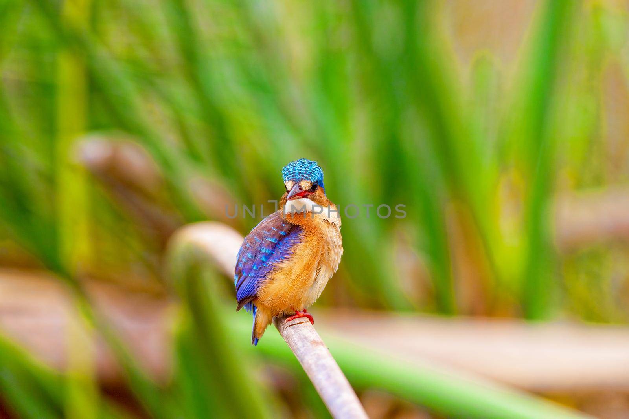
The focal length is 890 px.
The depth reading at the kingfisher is 18.4 inches.
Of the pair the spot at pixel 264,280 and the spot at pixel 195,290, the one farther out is the spot at pixel 195,290.
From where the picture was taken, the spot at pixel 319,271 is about 18.7 inches away.
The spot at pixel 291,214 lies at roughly 18.5 inches from the camera.
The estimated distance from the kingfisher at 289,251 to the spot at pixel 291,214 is 0.8 inches.
